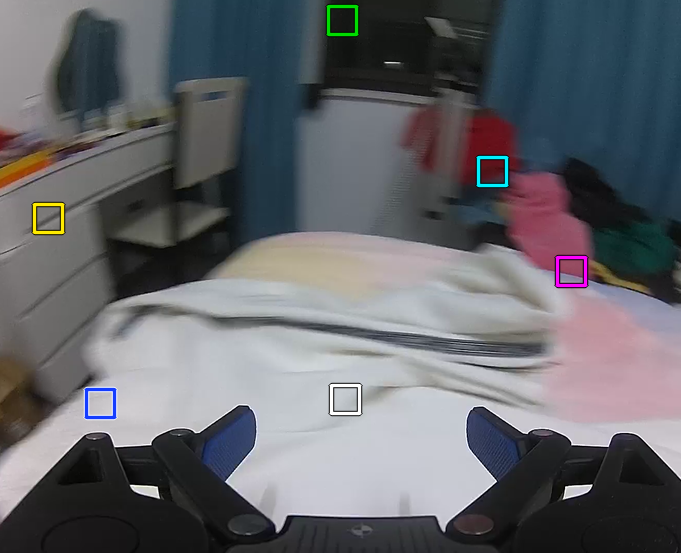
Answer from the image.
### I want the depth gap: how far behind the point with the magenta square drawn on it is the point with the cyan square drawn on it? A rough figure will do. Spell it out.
twenty-one centimetres

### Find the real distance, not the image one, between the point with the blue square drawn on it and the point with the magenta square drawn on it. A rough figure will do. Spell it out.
one hundred twenty centimetres

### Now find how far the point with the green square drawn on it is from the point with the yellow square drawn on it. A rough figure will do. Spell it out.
one hundred fifty-two centimetres

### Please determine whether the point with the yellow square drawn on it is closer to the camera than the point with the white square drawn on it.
no

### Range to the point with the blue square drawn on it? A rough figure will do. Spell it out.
thirty-three centimetres

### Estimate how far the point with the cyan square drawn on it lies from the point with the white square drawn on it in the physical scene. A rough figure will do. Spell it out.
one hundred fifteen centimetres

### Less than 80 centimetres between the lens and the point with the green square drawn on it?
no

